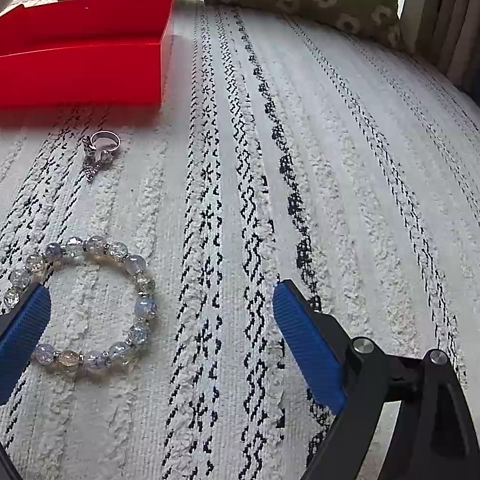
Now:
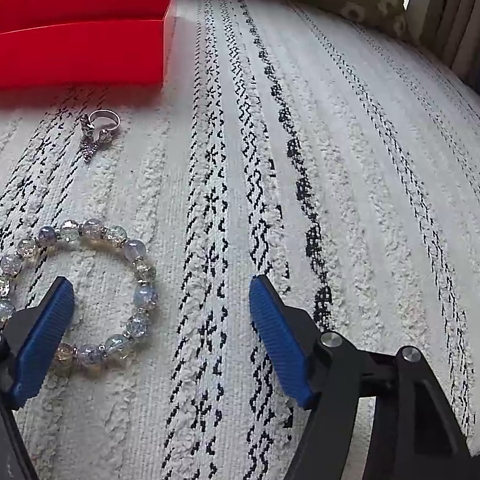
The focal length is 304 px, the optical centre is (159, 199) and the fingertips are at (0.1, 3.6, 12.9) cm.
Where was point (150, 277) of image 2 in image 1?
[150, 289]
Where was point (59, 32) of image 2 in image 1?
[61, 55]
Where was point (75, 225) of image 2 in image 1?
[80, 241]
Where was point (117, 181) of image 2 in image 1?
[118, 199]
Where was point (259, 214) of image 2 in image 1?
[252, 228]
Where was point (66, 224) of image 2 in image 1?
[71, 241]
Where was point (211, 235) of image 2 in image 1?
[206, 249]
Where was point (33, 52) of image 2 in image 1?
[36, 74]
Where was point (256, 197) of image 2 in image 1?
[249, 213]
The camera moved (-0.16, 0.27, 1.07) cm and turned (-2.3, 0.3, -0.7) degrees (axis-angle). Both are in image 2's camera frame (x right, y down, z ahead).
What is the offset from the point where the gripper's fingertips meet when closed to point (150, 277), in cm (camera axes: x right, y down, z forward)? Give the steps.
Same point in image 1: (150, 289)
Lens distortion: small
Corrected for the turn = (150, 289) rotated by (2.3, -0.3, 0.7) degrees = (148, 276)
Parallax in x = 148 − 150 = -2 px, too small to triangulate
Depth by eye ≈ 12.5 cm
Right of the camera = (x − centre x) × depth ÷ focal length = (150 − 159) × 12.5 ÷ 304 = -0.4 cm
Down from the camera = (y − centre y) × depth ÷ focal length = (277 − 199) × 12.5 ÷ 304 = 3.2 cm
From the fingertips = (right, down, depth) − fingertips = (-0.4, 3.2, 12.5) − (0.1, 3.6, 12.9) = (-0.5, -0.4, -0.4) cm
Between the fingers? yes
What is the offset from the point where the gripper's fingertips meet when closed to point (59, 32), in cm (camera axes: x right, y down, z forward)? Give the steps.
Same point in image 1: (61, 55)
Lens distortion: too large to triangulate
Depth by eye ≈ 18.5 cm
Right of the camera ≈ -7.1 cm
Down from the camera ≈ -11.9 cm
From the fingertips = (right, down, depth) − fingertips = (-7.1, -11.9, 18.5) − (0.1, 3.6, 12.9) = (-7.2, -15.5, 5.6) cm
Between the fingers? no
